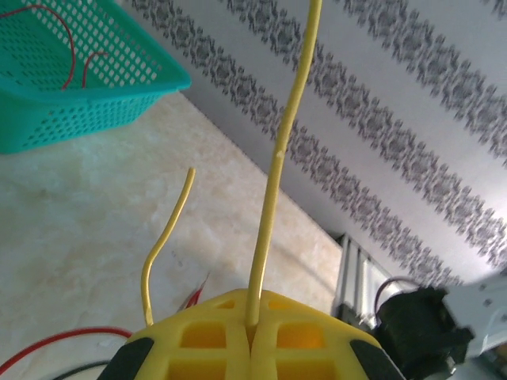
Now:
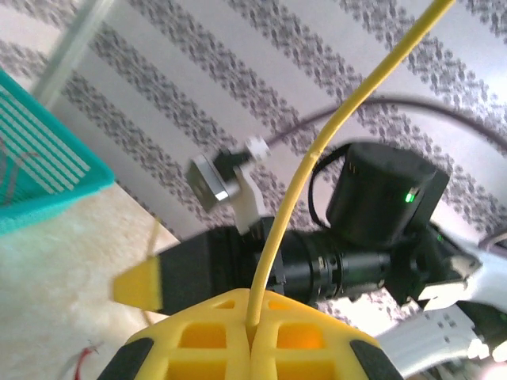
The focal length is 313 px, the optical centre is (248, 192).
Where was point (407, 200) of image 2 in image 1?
out of view
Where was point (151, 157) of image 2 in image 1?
[222, 70]
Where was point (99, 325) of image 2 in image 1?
[180, 238]
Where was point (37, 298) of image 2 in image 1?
[118, 203]
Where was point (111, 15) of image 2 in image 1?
out of view
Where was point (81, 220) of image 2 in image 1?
[155, 131]
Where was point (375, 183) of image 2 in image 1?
moved
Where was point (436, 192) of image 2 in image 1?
moved
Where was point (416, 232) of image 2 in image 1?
moved
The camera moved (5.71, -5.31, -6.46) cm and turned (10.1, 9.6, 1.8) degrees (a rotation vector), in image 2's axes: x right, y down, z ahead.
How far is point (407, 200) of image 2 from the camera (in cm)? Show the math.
Match in image 1: out of view, so can't triangulate
Depth by eye ~ 19.6 cm
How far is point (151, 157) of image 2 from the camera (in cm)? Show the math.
Match in image 1: (222, 70)
Lens distortion: small
Corrected for the turn = (222, 70) rotated by (-10.1, -9.6, -1.8) degrees = (168, 129)
Shift in y = 129 - 157 = -28 px
Pixels from centre = 129 - 192 = -63 px
Depth = (focal length * move down - pixels from centre * move ahead) / shift = (313 * (-5.31) - (-63) * (-6.46)) / (-28) = (-1662.03 - 406.98) / (-28) = -2069.01 / (-28) = 73.9 cm
